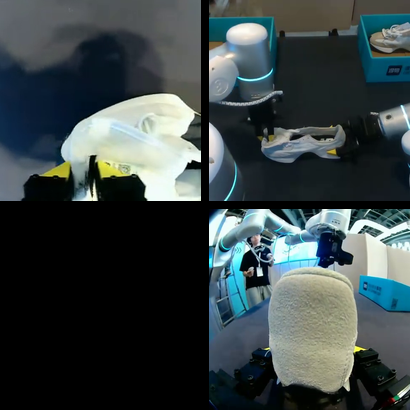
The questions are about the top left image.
Query: If I'm looking through this camera, how far away is the spot at x=115, y=81?
Result: 6.4 inches
Query: Estimate the camera's range to the spot at x=85, y=4.
Result: 5.6 inches
Query: the camera and the spot at x=154, y=51 more than 11 inches apart? (Y/N)
Result: N
Query: Determine the distance from the spot at x=3, y=88 to the spot at x=85, y=4.
Result: 5.4 inches
